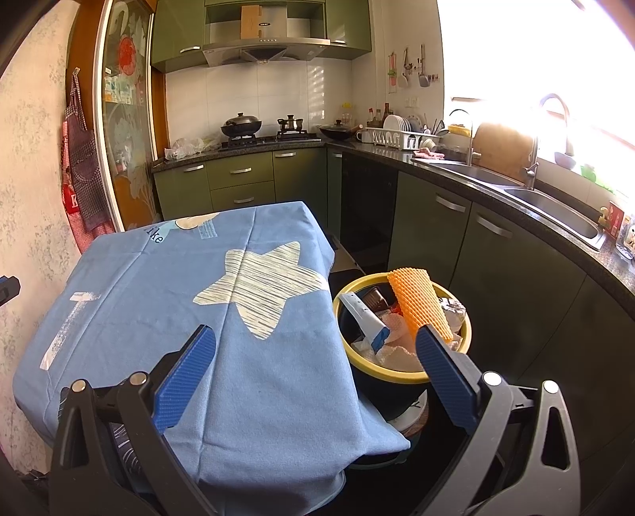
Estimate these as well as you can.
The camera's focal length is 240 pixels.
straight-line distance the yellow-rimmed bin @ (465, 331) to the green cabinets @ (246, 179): 162.3 cm
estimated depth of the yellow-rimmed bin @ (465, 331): 31.6 cm
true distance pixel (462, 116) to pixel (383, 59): 91.4 cm
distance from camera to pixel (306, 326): 29.0 cm
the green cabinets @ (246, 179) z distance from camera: 160.5 cm
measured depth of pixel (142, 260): 43.2 cm
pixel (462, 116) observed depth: 105.5 cm
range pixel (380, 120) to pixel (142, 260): 179.4 cm
